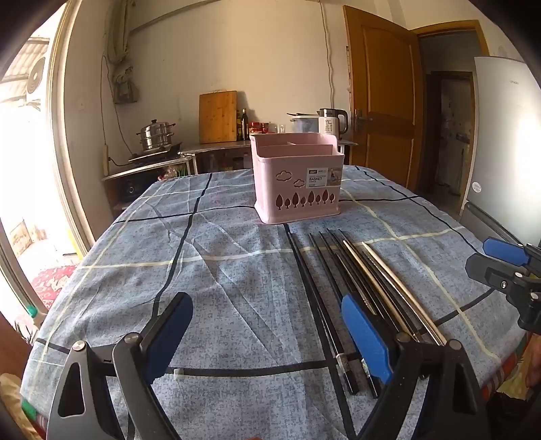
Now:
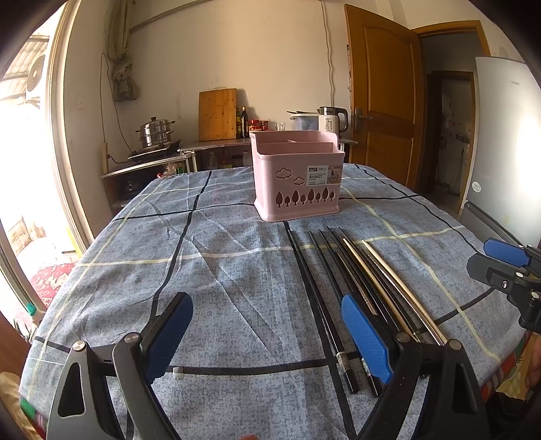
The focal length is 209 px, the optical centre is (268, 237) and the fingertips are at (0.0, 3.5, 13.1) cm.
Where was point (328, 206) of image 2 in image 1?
[328, 208]
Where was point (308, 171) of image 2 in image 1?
[308, 174]
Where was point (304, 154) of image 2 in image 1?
[304, 157]
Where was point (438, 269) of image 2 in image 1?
[437, 270]
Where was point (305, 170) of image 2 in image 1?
[305, 172]
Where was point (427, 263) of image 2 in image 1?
[427, 264]
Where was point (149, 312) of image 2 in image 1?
[150, 314]
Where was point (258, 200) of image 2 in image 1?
[259, 203]
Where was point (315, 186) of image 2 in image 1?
[315, 188]
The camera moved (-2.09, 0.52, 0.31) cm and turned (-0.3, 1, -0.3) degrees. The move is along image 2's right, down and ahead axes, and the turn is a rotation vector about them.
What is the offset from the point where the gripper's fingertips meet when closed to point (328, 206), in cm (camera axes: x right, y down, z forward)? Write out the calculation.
Same point in image 1: (328, 208)
Lens distortion: small
Corrected for the turn = (328, 208) rotated by (0.3, -1, 0.3) degrees = (324, 207)
Parallax in x = 324 − 328 = -4 px, too small to triangulate
Estimated depth ≈ 36.0 cm
Right of the camera ≈ 10.8 cm
Down from the camera ≈ -5.4 cm
From the fingertips = (right, down, depth) − fingertips = (10.8, -5.4, 36.0) − (0.0, 3.5, 13.1) = (10.8, -8.9, 22.9) cm
Between the fingers? no
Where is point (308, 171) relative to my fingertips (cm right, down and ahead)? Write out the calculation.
Same point in image 1: (308, 174)
Lens distortion: too large to triangulate
Estimated depth ≈ 31.4 cm
Right of the camera ≈ 6.4 cm
Down from the camera ≈ -10.3 cm
From the fingertips = (right, down, depth) − fingertips = (6.4, -10.3, 31.4) − (0.0, 3.5, 13.1) = (6.4, -13.8, 18.3) cm
Between the fingers? no
